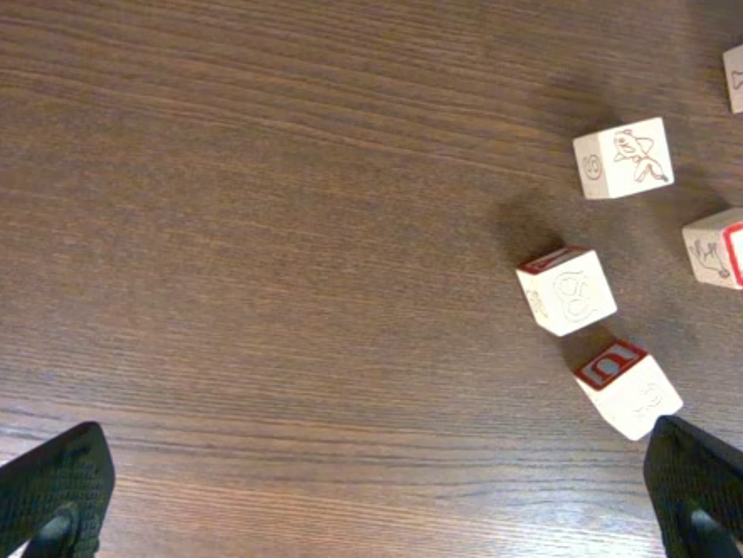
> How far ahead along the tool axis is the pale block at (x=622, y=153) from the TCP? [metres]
approx. 0.165 m
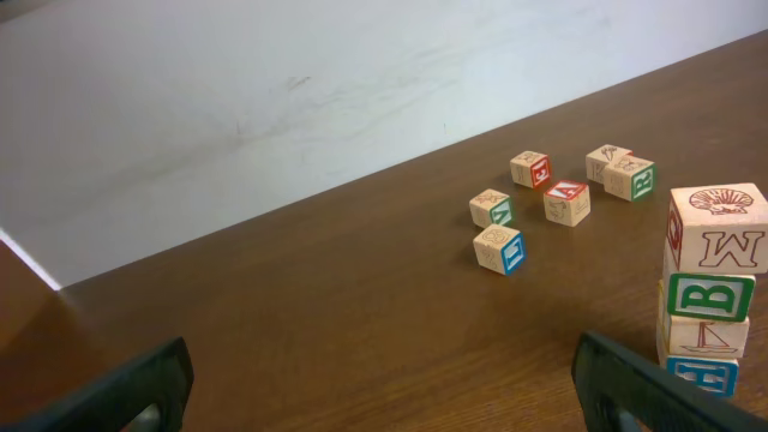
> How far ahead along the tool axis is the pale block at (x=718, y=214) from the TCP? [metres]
approx. 0.082 m
